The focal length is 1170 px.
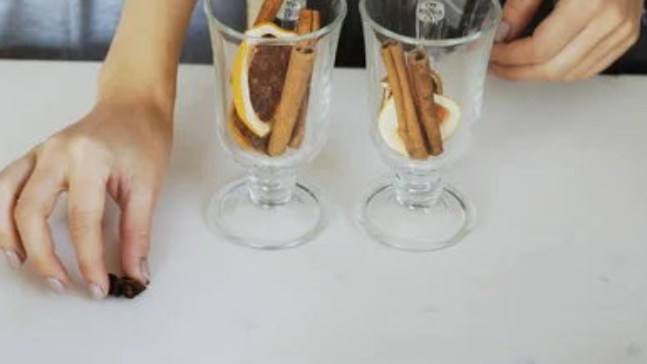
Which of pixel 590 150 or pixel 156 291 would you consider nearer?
pixel 156 291

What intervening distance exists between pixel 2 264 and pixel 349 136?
297 mm

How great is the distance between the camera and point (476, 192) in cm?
90

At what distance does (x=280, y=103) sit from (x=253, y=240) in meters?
0.11

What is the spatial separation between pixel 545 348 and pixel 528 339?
1cm

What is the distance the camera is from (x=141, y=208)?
2.68 feet

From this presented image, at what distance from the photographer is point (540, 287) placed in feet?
2.66

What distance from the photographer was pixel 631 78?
1.03 meters

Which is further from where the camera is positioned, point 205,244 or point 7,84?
point 7,84

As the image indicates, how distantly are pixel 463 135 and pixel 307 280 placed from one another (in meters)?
0.15

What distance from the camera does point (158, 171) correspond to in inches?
33.7

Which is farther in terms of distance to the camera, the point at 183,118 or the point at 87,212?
the point at 183,118

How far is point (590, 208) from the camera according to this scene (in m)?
0.88

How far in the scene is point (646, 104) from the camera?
3.27ft

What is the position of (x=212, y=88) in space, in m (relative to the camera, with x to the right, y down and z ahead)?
(-0.10, -0.08, 1.01)

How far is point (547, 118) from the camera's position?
979mm

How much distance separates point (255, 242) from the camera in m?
0.84

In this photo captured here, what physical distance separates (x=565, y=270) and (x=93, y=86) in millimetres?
428

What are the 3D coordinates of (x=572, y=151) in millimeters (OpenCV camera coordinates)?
(198, -24, 941)

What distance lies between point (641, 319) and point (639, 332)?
0.01m

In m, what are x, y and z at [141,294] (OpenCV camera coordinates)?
(-0.12, 0.08, 0.79)
